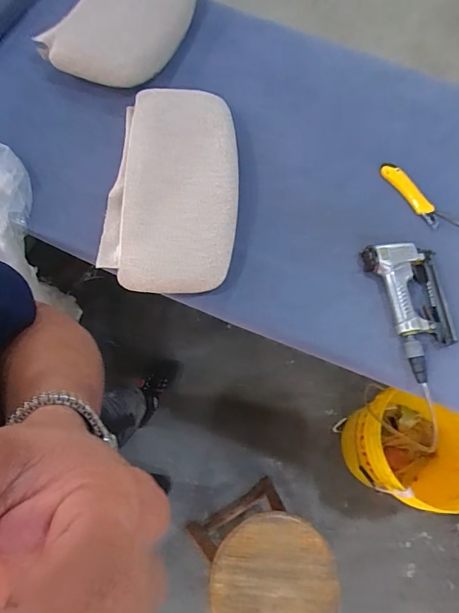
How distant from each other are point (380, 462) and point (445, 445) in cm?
27.7

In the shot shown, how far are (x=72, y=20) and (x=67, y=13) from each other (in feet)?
0.047

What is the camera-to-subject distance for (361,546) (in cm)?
133.6

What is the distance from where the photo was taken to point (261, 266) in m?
0.799

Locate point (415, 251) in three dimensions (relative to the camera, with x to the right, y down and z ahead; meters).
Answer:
(0.348, -0.103, 0.783)

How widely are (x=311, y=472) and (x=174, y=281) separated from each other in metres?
0.930

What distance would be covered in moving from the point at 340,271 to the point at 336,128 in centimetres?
43.2

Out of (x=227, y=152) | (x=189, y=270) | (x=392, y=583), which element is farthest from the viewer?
(x=392, y=583)

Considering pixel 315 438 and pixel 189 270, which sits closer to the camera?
pixel 189 270

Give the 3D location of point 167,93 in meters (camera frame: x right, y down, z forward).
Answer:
(-0.129, -0.442, 0.854)

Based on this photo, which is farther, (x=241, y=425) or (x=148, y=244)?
(x=241, y=425)

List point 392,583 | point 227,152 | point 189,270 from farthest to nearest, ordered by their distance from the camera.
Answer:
1. point 392,583
2. point 227,152
3. point 189,270

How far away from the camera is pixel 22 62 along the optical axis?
896 mm

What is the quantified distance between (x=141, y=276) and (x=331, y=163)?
0.539 metres

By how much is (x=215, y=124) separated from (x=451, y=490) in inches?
46.71

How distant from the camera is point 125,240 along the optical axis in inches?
29.85

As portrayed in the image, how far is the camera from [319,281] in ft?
2.596

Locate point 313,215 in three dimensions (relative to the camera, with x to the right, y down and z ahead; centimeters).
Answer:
(18.0, -19.3, 88.4)

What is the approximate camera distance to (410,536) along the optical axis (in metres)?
1.335

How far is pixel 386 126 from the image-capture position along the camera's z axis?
1.017 meters

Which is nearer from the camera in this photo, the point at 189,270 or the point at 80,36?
the point at 189,270

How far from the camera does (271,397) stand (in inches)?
58.29

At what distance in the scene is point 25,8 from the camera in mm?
892
